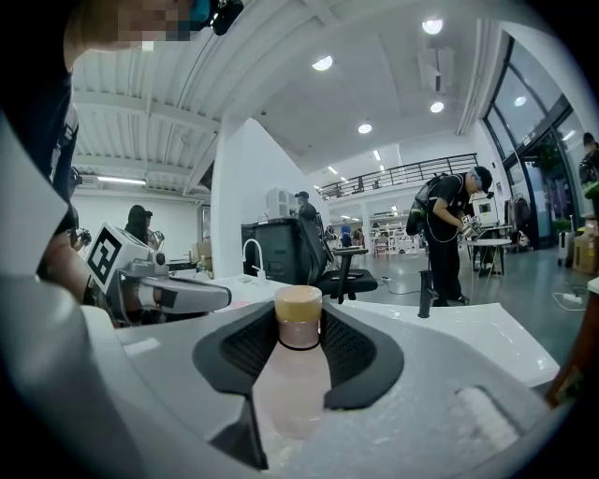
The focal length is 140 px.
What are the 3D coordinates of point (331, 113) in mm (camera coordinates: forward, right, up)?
(3845, 1096, 4160)

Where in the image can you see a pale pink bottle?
[295, 378]

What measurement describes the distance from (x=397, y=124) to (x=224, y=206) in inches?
245.10

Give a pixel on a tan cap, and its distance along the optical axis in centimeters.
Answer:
(297, 305), 8.4 centimeters

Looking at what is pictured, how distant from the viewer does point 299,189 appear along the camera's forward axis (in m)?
3.466

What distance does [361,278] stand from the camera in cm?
107.3

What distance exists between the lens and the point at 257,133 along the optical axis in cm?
261.1

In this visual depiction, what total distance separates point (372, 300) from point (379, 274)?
3.972 ft

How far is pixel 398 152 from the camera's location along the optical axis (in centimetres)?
466.8

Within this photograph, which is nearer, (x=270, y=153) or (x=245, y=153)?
(x=245, y=153)

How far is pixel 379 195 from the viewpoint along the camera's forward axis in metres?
4.864

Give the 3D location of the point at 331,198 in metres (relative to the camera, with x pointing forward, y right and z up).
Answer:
(5.931, 1.400, 1.630)

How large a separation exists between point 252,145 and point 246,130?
0.364 metres

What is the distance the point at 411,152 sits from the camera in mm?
4147

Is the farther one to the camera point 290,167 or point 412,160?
point 412,160

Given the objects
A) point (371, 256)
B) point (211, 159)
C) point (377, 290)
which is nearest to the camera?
point (377, 290)

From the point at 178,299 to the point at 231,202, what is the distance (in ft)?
4.561

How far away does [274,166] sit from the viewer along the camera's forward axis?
2910mm

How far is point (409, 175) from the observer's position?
4226 mm
